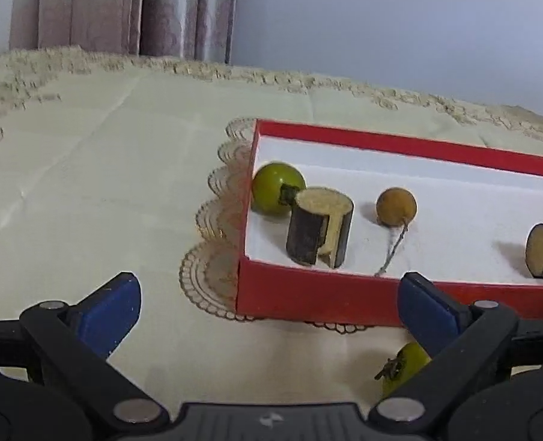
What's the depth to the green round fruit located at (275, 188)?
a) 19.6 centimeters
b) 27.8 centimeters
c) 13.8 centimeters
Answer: b) 27.8 centimeters
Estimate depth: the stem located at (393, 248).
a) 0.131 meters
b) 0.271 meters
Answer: b) 0.271 meters
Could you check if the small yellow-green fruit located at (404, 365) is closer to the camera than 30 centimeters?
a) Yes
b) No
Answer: a) Yes
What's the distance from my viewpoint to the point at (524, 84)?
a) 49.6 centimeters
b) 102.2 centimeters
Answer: b) 102.2 centimeters
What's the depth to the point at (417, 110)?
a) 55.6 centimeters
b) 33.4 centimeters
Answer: a) 55.6 centimeters
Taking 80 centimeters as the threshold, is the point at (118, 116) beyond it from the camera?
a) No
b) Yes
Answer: a) No
